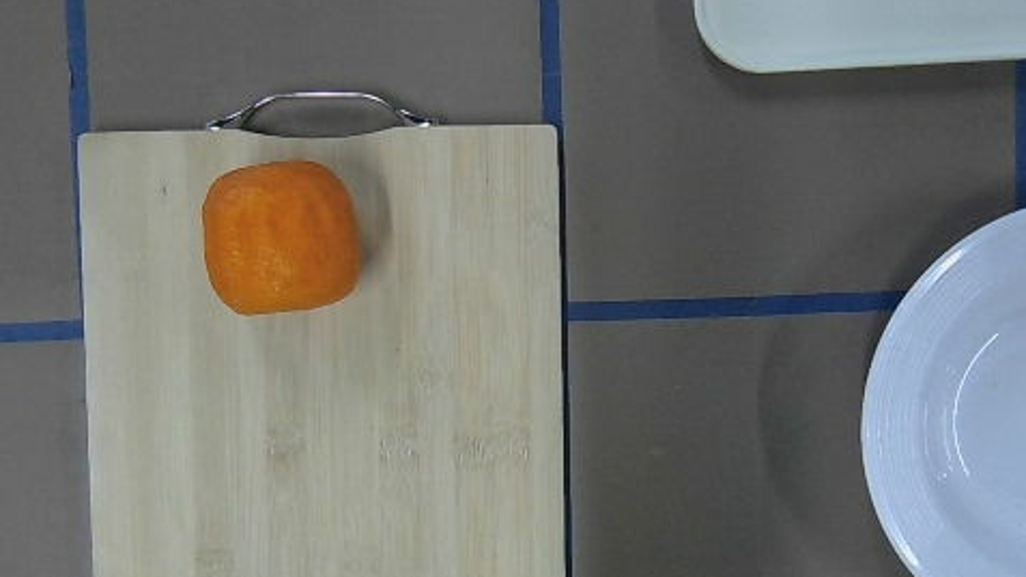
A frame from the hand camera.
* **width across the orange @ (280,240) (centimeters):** 6.8
